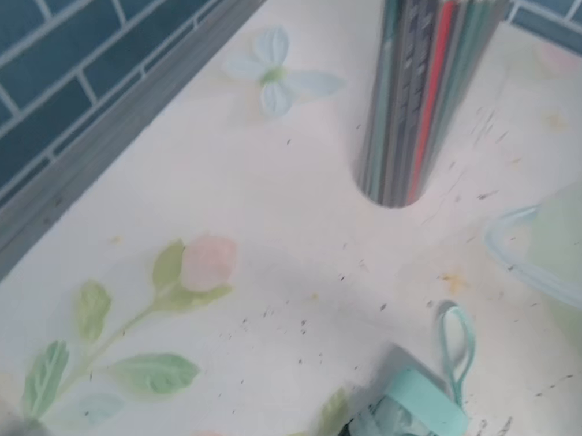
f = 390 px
(1) Work out how far the pencil tube at x=425, y=72 is from the camera's viewpoint.
Solution: 21.1 cm
(2) Let me know the depth of the point at x=186, y=352.
Solution: 27.7 cm
(3) Camera distance of the point at x=335, y=330?
Solution: 27.8 cm
(4) Camera-to-point at x=411, y=315 range?
Solution: 27.9 cm
(5) Which is farther from the spot the photo was taken from, the point at x=491, y=239 or the point at x=331, y=97?
Solution: the point at x=331, y=97
(6) Can you tell how far the point at x=287, y=210 is from the camera?
Solution: 32.7 cm
(7) From where this photo was taken, how far away is the point at x=193, y=338?
Solution: 28.1 cm
(8) Between the point at x=335, y=330 and the point at x=491, y=239, what's the distance?
Solution: 15.2 cm
